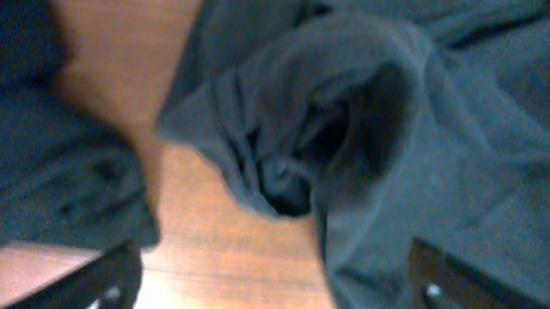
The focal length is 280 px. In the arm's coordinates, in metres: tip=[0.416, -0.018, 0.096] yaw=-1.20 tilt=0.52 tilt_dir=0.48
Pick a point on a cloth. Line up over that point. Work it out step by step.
Cloth: at (73, 204)
Going straight down, the gripper lands at: (282, 215)
Error right in the image ≈ -0.144 m
Error up in the image ≈ 0.005 m
Image right, in the arm's axes = (cos(yaw), sin(yaw)) = (cos(-1.20), sin(-1.20)) = (0.362, -0.932)
Image up, in the arm's axes = (-sin(yaw), cos(yaw)) = (0.932, 0.362)
Move = error right × image right + error up × image up = -0.144 × (0.362, -0.932) + 0.005 × (0.932, 0.362) = (-0.047, 0.136) m
Goal = tip + move = (0.416, -0.018) + (-0.047, 0.136) = (0.369, 0.118) m
Length of the move = √((-0.047)² + 0.136²) = 0.144 m
Lined up already (within 0.02 m)? 0.144 ≥ 0.02, so no
